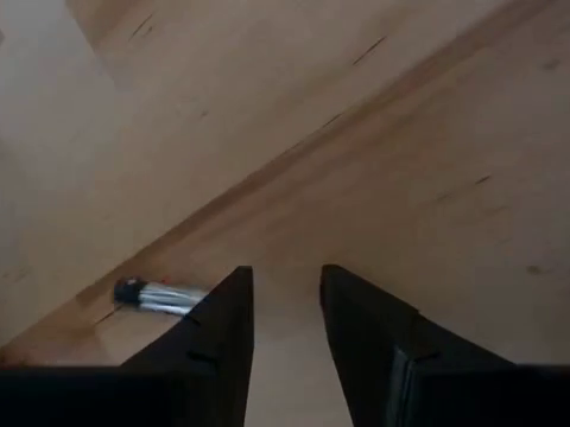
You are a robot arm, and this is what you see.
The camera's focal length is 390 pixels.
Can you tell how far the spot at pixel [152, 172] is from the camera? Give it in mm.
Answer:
Maybe 118 mm.
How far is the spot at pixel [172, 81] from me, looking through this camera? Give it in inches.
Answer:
4.4 in from the camera.
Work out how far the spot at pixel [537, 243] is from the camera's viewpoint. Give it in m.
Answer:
0.093 m, roughly.
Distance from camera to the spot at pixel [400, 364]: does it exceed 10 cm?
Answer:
no
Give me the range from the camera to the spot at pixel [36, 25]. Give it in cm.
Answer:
Estimated at 12.2 cm.
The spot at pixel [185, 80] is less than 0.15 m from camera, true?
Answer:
yes
